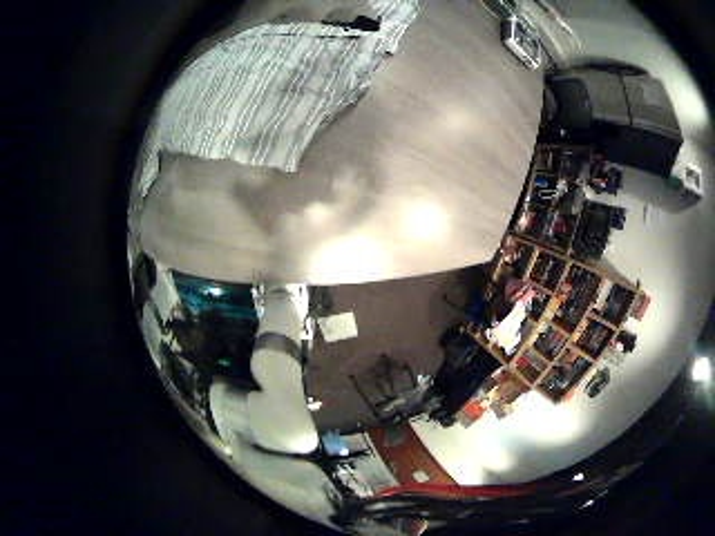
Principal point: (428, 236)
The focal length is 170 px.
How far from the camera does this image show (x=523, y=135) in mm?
429

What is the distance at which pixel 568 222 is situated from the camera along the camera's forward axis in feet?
5.008

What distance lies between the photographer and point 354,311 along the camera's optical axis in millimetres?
1178

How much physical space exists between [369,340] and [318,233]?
1514 mm

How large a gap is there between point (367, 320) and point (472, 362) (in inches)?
65.63

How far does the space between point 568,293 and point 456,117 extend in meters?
1.861

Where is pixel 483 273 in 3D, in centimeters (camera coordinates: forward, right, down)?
(194.3, 66.4, 45.3)

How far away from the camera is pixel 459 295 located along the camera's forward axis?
181.6 centimetres

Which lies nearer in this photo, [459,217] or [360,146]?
[360,146]

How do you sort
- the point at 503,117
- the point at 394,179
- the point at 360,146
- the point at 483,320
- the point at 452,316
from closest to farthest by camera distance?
the point at 360,146 < the point at 394,179 < the point at 503,117 < the point at 483,320 < the point at 452,316

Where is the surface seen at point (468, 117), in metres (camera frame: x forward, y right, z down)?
(0.313, 0.086, -0.260)

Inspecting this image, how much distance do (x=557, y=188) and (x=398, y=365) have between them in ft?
8.915

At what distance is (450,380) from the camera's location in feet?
6.567

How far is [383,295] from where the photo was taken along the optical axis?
1.281 m

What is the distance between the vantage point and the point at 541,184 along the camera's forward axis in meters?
1.667

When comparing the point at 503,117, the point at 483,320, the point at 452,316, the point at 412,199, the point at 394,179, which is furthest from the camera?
the point at 452,316

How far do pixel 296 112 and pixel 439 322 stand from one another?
2.023m

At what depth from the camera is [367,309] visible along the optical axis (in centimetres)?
123.8

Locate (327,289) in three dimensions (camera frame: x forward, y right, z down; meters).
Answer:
(1.021, -0.702, 0.368)

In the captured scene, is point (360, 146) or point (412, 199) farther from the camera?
point (412, 199)

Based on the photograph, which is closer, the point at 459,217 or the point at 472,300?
the point at 459,217

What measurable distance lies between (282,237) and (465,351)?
2.037m

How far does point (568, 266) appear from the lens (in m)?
1.353
